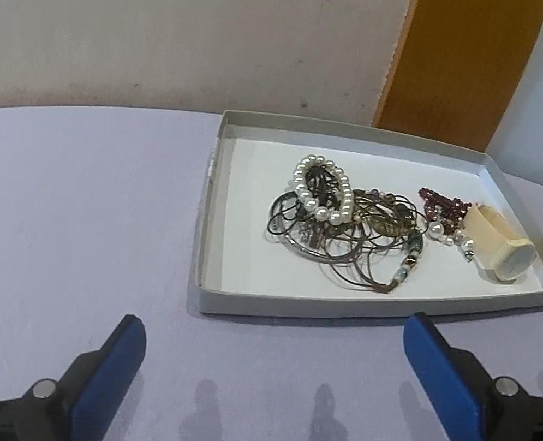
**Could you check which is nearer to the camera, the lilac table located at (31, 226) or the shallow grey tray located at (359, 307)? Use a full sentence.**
Of the lilac table located at (31, 226) and the shallow grey tray located at (359, 307), the lower depth value goes to the shallow grey tray.

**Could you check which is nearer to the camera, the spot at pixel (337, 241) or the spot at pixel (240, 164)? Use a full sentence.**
Of the spot at pixel (337, 241) and the spot at pixel (240, 164), the lower depth value goes to the spot at pixel (337, 241).

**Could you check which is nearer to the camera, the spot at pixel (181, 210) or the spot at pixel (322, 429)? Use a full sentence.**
Of the spot at pixel (181, 210) and the spot at pixel (322, 429), the lower depth value goes to the spot at pixel (322, 429).

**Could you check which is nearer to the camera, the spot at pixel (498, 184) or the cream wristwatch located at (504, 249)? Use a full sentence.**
Of the spot at pixel (498, 184) and the cream wristwatch located at (504, 249), the lower depth value goes to the cream wristwatch located at (504, 249).

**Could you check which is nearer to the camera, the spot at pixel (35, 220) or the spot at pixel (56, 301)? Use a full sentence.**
Of the spot at pixel (35, 220) and the spot at pixel (56, 301), the lower depth value goes to the spot at pixel (56, 301).

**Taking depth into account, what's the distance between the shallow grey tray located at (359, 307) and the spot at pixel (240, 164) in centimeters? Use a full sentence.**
The Euclidean distance from the shallow grey tray located at (359, 307) to the spot at pixel (240, 164) measures 16.0 cm.

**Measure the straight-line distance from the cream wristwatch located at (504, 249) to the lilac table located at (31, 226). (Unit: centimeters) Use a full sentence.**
The vector from the cream wristwatch located at (504, 249) to the lilac table located at (31, 226) has a length of 35.3 cm.

